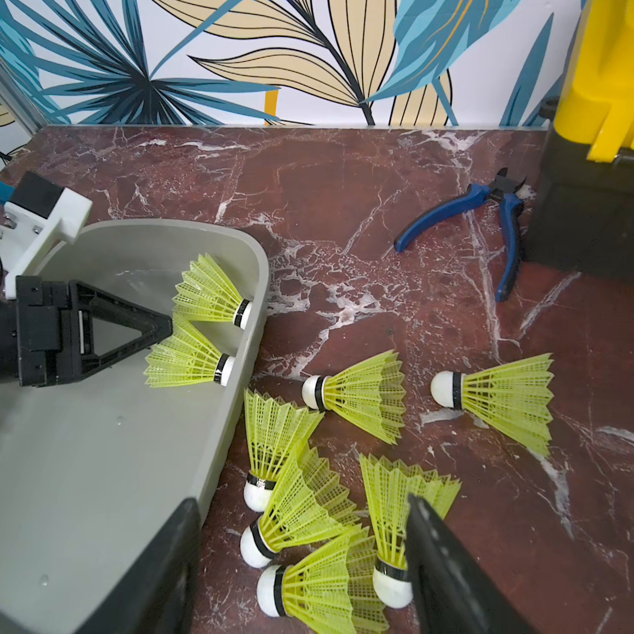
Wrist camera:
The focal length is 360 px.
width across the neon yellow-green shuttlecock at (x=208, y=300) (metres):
0.057
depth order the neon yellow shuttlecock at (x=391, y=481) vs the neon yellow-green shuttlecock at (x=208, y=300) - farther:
neon yellow-green shuttlecock
